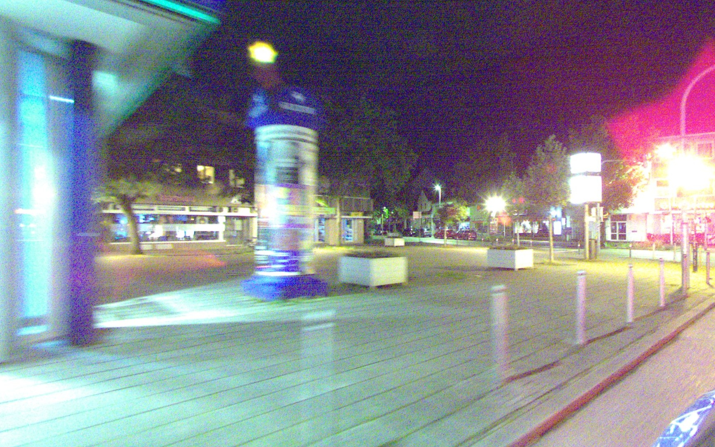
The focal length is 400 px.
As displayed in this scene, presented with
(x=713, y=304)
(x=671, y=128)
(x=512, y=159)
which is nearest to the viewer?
(x=713, y=304)

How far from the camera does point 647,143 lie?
115 feet

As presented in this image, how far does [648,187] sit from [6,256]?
4320cm

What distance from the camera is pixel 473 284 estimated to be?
10.1m

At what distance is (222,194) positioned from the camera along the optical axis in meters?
26.1

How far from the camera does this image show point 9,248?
14.6 ft

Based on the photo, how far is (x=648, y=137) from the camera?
36.2 m

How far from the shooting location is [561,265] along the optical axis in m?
15.7

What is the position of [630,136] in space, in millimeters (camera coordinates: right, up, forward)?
(25841, 7858, 37504)

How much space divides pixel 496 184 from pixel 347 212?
65.9ft

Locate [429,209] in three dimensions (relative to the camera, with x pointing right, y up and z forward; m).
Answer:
(14.14, 2.72, 78.07)

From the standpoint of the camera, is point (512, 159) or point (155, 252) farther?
point (512, 159)

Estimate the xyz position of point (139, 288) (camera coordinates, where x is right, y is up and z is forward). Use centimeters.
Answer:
(-500, -144, 927)

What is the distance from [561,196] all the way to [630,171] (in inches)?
974

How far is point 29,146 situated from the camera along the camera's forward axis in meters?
4.87

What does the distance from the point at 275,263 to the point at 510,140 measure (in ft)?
164

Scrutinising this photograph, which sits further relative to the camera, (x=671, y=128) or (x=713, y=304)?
(x=671, y=128)

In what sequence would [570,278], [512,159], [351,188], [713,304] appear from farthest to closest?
[512,159] > [351,188] > [570,278] > [713,304]

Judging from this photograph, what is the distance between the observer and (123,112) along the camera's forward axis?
7.42 meters

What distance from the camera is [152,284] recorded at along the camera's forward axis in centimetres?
1010

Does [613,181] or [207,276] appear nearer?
[207,276]

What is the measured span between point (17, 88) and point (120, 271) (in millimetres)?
10090

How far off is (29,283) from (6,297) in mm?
491
